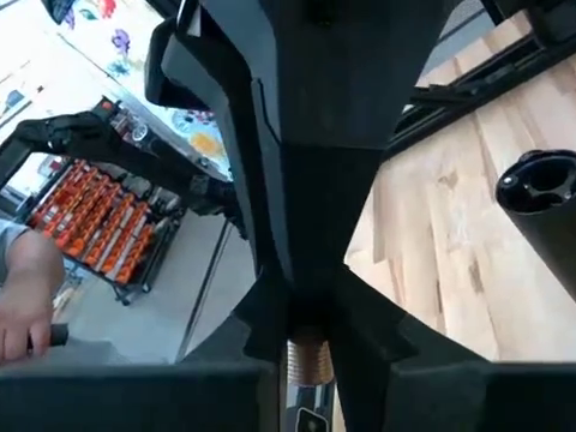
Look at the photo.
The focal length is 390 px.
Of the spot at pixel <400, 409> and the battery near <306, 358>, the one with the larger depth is the battery near <306, 358>.
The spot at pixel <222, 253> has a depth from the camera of 3.104 meters.
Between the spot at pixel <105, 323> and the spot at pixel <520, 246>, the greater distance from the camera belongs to the spot at pixel <105, 323>.
